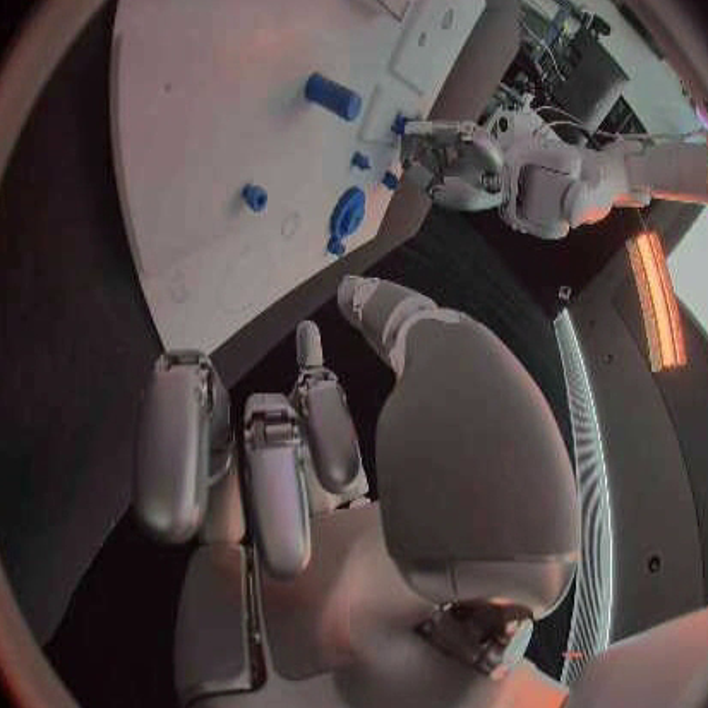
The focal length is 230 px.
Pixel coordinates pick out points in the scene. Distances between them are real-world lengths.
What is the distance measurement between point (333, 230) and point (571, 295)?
3.173m

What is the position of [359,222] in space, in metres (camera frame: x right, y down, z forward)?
(0.006, -0.143, 0.297)

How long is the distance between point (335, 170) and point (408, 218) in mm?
428

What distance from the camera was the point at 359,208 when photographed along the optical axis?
0.917 ft

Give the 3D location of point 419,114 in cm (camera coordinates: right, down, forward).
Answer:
(8.4, -26.7, 25.0)

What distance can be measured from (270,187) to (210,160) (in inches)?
2.37

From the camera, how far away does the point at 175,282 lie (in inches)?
5.17

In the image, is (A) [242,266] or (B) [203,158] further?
(A) [242,266]

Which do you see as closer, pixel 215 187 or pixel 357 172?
pixel 215 187

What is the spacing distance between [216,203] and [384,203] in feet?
1.054

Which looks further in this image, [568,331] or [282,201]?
[568,331]

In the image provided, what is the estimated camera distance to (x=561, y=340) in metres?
1.962

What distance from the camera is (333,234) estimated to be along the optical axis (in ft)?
0.932

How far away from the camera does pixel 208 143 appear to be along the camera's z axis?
91mm

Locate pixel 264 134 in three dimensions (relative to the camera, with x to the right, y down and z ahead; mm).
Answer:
(-57, -110, 117)

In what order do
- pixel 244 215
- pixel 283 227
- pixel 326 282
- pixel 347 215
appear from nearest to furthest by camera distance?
pixel 244 215 < pixel 283 227 < pixel 347 215 < pixel 326 282

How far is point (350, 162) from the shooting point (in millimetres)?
226

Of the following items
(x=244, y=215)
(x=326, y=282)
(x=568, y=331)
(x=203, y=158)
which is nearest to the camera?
(x=203, y=158)

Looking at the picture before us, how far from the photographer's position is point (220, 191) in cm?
11.8

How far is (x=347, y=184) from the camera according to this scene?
0.822 ft

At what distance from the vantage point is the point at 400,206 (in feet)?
1.542

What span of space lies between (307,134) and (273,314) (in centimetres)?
19.1

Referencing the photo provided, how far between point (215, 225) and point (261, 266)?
0.270 ft
